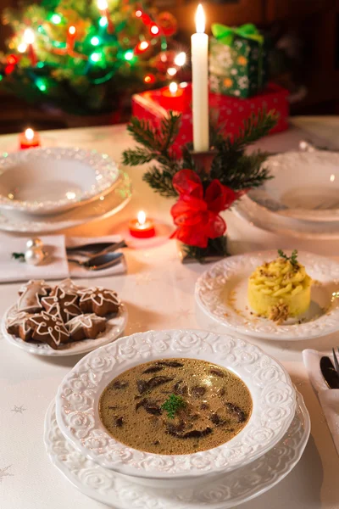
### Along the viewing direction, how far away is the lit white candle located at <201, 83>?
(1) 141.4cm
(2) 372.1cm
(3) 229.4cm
1

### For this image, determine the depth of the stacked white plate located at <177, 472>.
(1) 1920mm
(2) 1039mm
2

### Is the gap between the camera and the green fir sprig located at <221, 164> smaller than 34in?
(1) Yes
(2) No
2

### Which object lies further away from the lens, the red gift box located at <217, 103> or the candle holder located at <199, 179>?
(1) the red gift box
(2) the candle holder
1

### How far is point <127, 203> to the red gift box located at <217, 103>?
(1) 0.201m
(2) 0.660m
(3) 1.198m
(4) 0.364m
4

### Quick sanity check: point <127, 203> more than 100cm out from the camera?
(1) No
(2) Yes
2

